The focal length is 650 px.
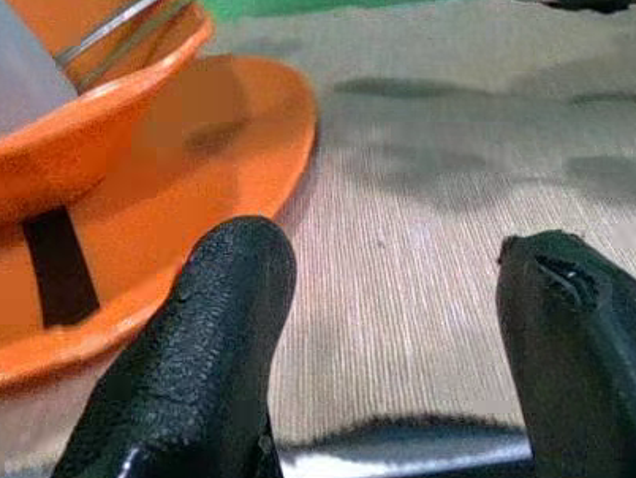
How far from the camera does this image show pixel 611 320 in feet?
0.22

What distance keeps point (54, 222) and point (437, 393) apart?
0.535 ft

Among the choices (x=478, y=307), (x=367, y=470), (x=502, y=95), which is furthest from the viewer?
(x=502, y=95)

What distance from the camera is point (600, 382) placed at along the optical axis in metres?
0.07

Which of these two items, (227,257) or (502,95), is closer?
(227,257)

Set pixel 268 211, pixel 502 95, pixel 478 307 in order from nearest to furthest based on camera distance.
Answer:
pixel 478 307, pixel 268 211, pixel 502 95

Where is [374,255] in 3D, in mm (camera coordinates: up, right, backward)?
(-6, 19, -219)

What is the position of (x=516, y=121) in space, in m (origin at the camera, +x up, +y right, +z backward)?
(0.052, 0.088, -0.277)

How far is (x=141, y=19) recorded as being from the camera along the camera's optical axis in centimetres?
28.1

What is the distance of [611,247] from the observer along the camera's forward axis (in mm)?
208

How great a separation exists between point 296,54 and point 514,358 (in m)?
0.30

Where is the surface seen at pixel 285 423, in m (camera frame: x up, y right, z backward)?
(-0.050, -0.009, -0.175)

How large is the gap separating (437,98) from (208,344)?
0.850 feet

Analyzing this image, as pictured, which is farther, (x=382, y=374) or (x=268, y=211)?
(x=268, y=211)

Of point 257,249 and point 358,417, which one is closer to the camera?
point 257,249

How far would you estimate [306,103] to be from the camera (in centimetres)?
27.7

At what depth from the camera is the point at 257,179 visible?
24.9 centimetres

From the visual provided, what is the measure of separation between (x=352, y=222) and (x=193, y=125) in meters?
0.10

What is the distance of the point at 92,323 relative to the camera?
0.20 m

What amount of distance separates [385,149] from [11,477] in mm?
178

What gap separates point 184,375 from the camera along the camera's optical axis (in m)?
0.06

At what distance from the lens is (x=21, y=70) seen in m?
0.22

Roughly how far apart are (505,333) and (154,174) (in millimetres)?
201
